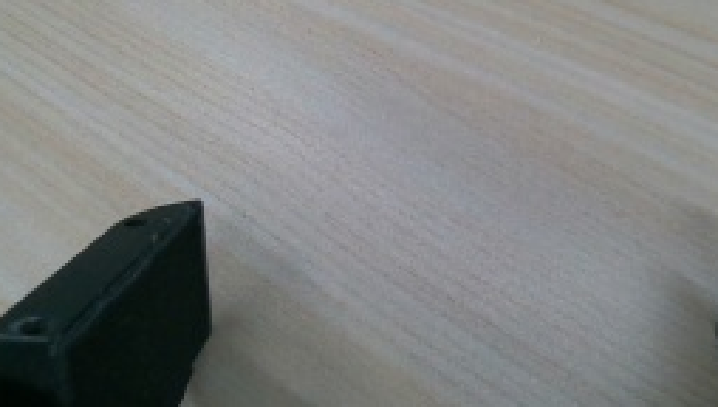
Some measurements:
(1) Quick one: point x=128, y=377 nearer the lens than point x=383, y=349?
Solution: Yes
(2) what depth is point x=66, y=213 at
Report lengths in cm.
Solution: 11.7 cm.
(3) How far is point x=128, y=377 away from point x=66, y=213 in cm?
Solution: Around 6.3 cm.
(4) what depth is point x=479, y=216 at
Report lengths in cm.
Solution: Its depth is about 11.1 cm.
